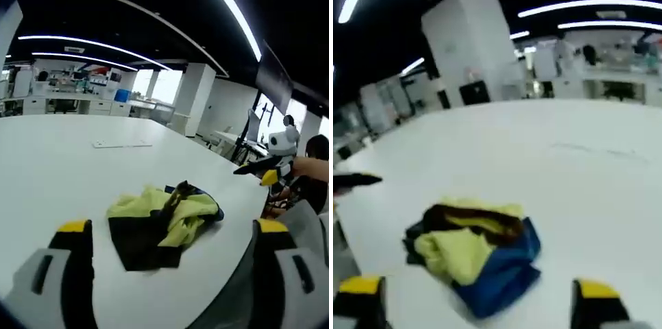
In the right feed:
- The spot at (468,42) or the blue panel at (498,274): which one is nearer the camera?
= blue panel at (498,274)
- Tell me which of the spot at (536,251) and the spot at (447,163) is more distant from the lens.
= spot at (447,163)
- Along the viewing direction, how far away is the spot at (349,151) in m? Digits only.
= 3.56
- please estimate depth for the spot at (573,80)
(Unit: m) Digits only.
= 2.11
